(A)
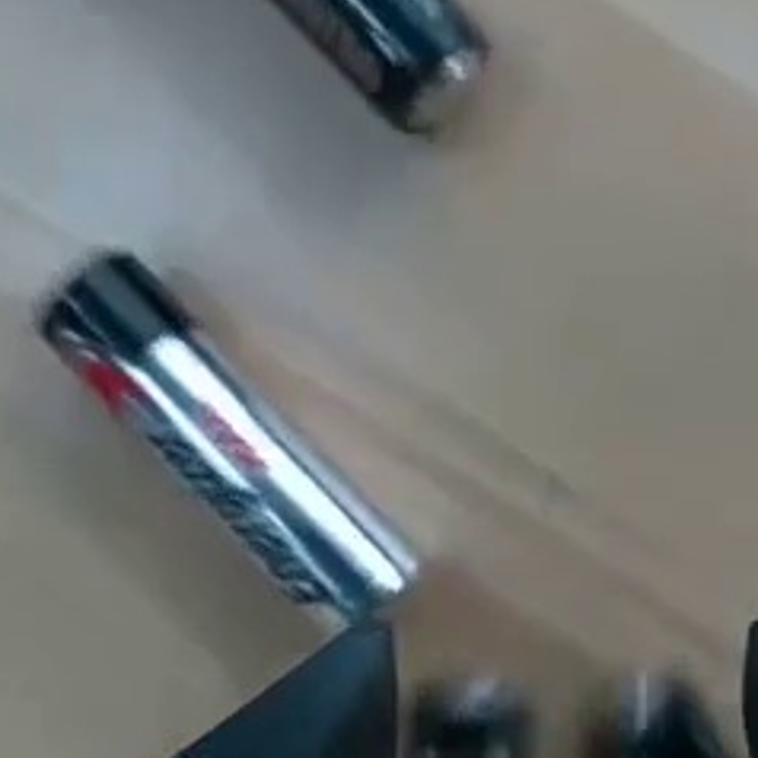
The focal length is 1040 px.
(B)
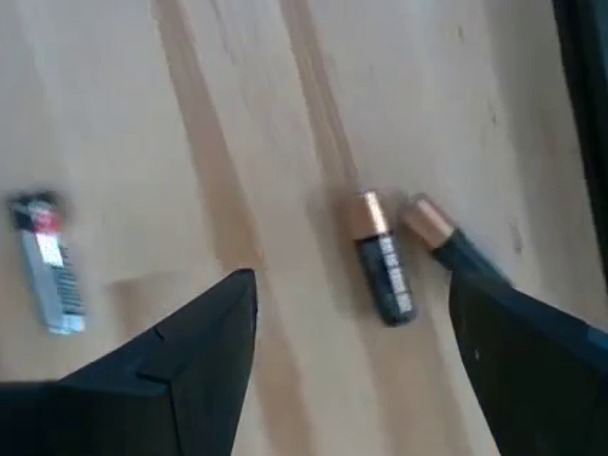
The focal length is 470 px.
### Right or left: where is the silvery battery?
Left.

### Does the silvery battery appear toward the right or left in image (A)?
Left.

